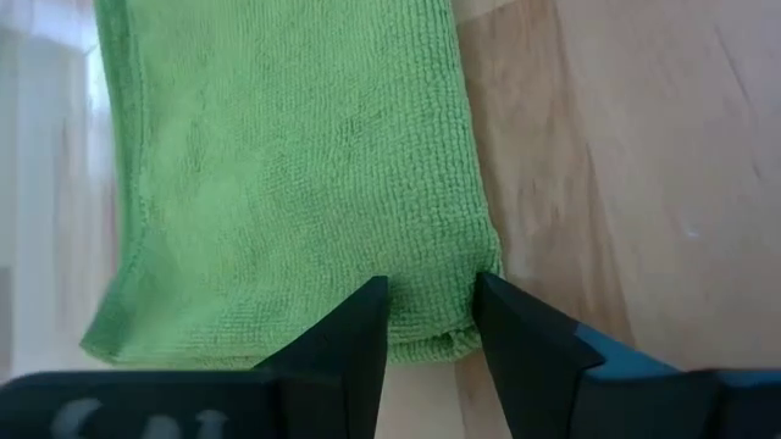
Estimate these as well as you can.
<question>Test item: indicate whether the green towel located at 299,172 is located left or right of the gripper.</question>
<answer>left</answer>
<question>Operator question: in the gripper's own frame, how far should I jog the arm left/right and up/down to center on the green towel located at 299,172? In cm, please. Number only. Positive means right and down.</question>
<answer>(-4.1, -2.7)</answer>
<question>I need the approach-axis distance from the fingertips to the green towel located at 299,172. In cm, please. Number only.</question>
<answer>2.8</answer>
